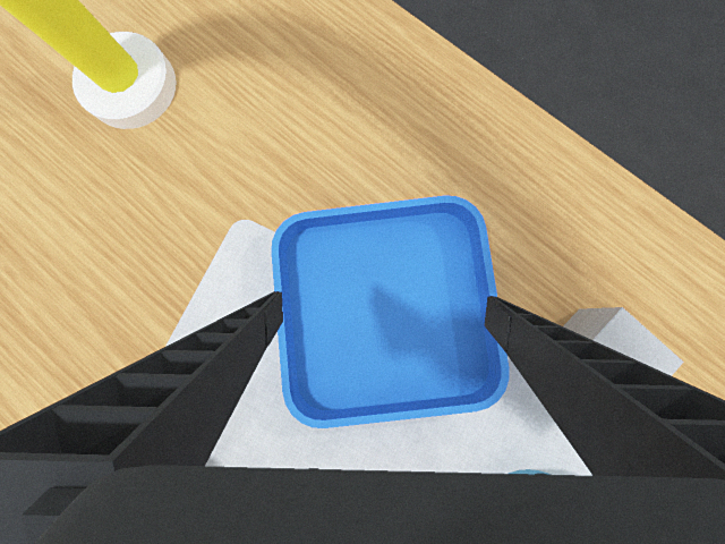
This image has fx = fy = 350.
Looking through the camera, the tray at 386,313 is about 310 millimetres away.
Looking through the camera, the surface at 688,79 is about 976 millimetres away.
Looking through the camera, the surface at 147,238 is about 328 millimetres away.
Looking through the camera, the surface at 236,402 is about 115 millimetres away.
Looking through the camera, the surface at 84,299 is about 322 millimetres away.
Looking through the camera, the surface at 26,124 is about 347 millimetres away.
